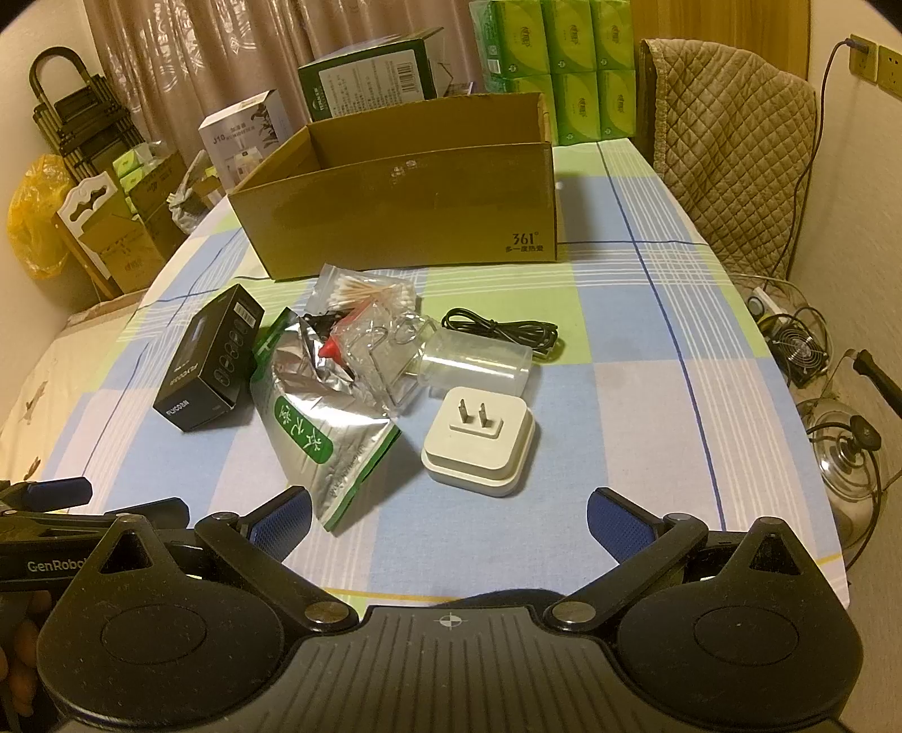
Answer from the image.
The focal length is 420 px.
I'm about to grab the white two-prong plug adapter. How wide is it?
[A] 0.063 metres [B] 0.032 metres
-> A
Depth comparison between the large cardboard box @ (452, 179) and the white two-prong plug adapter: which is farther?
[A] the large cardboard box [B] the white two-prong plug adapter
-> A
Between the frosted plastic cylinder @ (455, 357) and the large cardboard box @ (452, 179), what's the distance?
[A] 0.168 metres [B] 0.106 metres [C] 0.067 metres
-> A
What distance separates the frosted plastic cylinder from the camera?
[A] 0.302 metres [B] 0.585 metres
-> A
